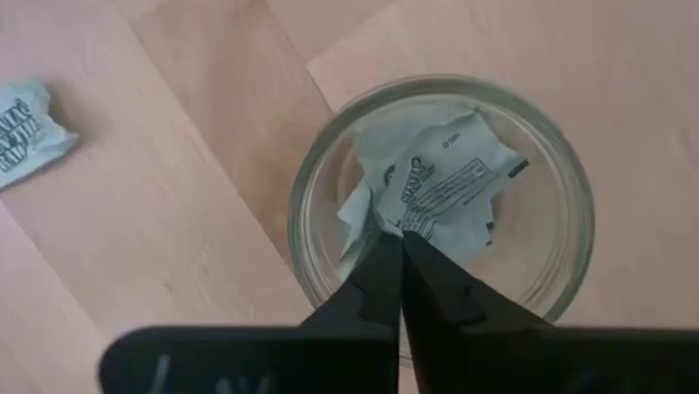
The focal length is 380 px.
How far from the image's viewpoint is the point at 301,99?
5.31 inches

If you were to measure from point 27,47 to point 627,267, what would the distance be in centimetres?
23.8

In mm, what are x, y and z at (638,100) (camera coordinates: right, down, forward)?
(95, -32, 120)

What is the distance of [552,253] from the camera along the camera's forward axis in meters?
0.13

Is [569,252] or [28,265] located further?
[28,265]

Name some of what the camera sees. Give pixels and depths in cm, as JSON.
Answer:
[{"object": "crumpled packet", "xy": [433, 185], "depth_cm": 10.9}]

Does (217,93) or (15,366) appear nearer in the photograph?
(217,93)

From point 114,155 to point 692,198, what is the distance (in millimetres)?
211

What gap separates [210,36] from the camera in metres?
0.14

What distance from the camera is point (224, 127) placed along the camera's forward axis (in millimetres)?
141

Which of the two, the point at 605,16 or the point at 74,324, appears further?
the point at 74,324

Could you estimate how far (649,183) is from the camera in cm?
12.4

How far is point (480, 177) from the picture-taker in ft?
0.36

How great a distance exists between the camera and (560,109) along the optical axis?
0.406 feet

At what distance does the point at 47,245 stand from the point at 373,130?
14.9cm

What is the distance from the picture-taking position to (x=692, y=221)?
0.407 feet

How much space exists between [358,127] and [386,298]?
0.07 meters

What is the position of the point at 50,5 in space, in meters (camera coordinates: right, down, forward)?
(-0.112, -0.072, 0.141)
